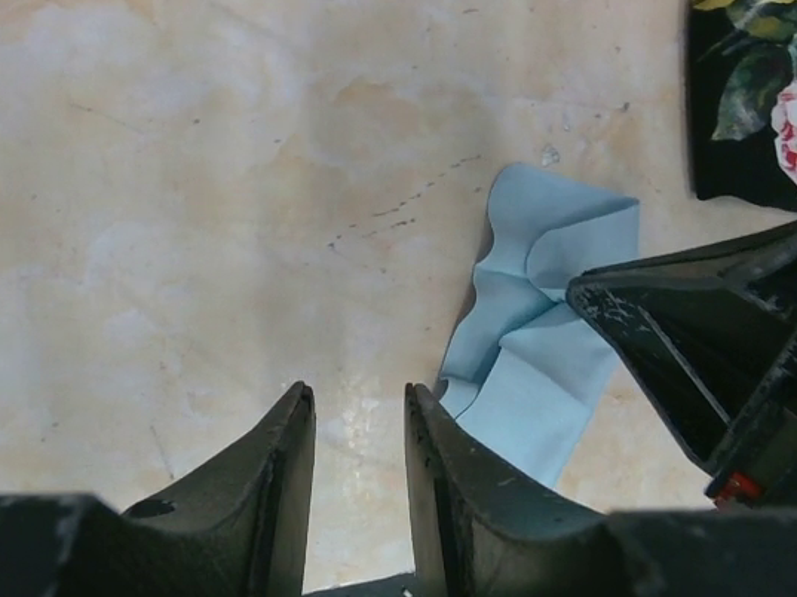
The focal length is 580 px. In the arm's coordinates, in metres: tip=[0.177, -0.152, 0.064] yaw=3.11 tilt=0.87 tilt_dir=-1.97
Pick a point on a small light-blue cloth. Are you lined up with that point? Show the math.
Small light-blue cloth: at (524, 369)
Spot straight below the gripper: (301, 369)
Offset right in the picture ≈ 0.090 m
Offset up in the picture ≈ -0.005 m
Picture right, in the arm's axes = (cos(yaw), sin(yaw)) = (cos(3.11), sin(3.11)) = (-1.000, 0.032)
Picture up, in the arm's axes = (-sin(yaw), cos(yaw)) = (-0.032, -1.000)
Move = offset right · picture right + offset up · picture up = 0.090 · (-1.000, 0.032) + (-0.005) · (-0.032, -1.000) = (-0.090, 0.008) m
Target = tip + move = (0.177, -0.152) + (-0.090, 0.008) = (0.087, -0.144) m
Distance to move = √((-0.090)² + 0.008²) = 0.090 m
Lined up (within 0.02 m)? 0.090 ≥ 0.02, so no
